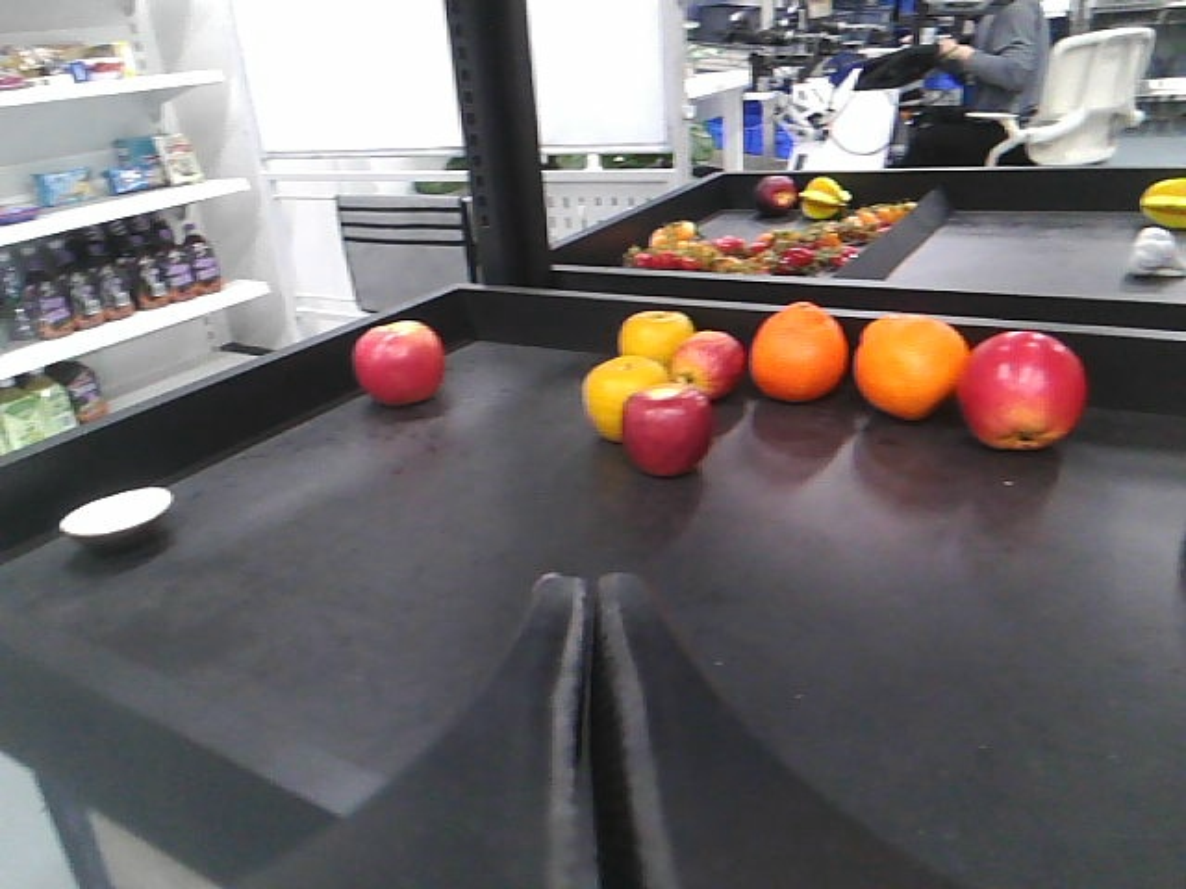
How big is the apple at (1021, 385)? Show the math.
True span ≈ 9.6 cm
Edges: (1021, 332), (1021, 449)
Apparent span = 449 − 332 = 117 px
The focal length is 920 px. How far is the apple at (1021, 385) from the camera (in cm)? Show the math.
Depth = focal length × true span / apparent span = 920 × 9.6 / 117 = 75.5 cm
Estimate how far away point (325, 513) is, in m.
0.755
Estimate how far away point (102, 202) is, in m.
2.763
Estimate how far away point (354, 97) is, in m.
2.492
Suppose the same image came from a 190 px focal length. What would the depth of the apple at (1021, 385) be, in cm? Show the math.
Depth = focal length × true span / apparent span = 190 × 9.6 / 117 = 15.6 cm
